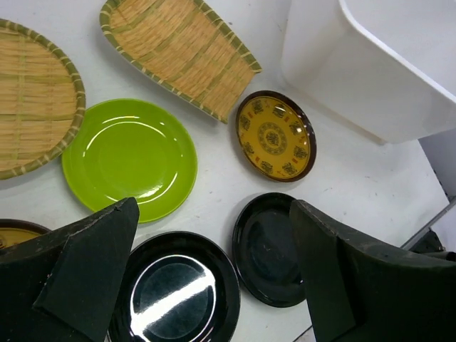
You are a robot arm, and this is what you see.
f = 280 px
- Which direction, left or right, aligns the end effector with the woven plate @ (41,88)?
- Left.
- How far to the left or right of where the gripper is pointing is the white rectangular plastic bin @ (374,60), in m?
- Right by 0.204 m.
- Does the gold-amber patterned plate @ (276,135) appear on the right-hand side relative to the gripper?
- Yes.
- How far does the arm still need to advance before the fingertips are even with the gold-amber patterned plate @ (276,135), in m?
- About 0.249 m.
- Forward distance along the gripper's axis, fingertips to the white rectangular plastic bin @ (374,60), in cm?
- About 26.7 cm.
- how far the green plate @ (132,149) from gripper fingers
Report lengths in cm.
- About 21.6 cm.
